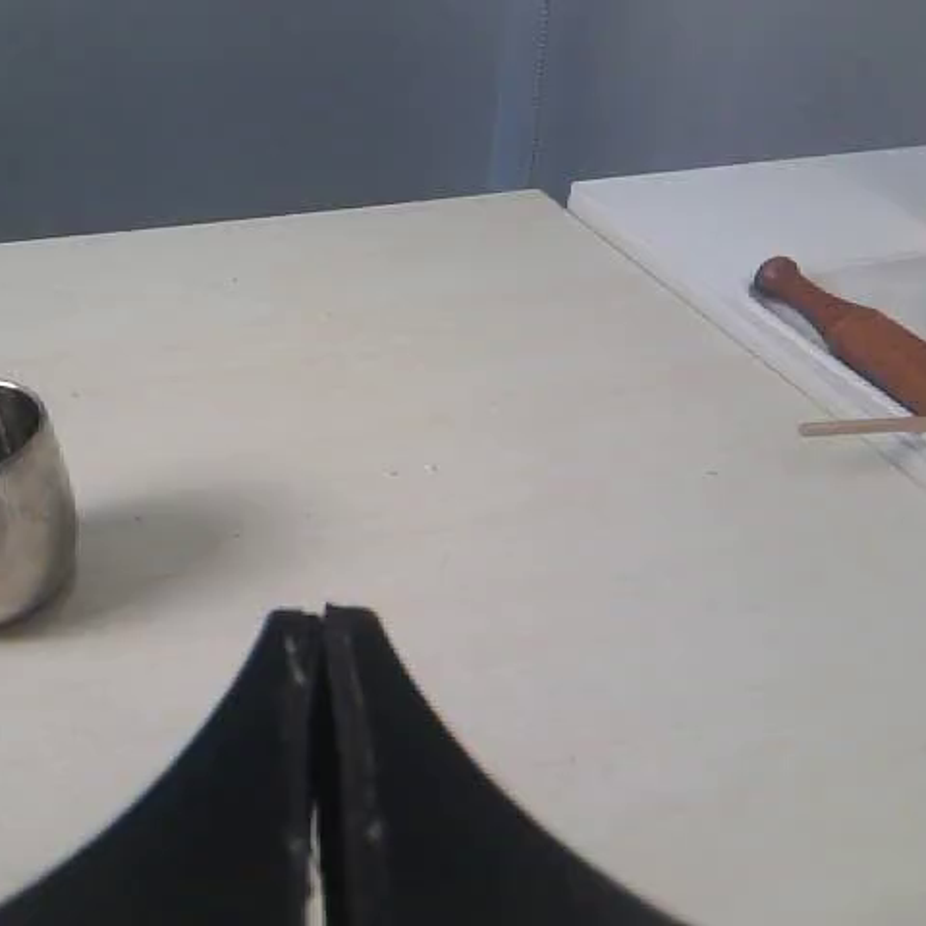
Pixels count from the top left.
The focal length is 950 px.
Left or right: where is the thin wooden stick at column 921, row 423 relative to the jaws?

right

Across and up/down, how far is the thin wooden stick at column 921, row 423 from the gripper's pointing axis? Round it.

27 centimetres to the right, then 8 centimetres down

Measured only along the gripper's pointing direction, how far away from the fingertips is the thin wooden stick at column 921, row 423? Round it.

30 centimetres

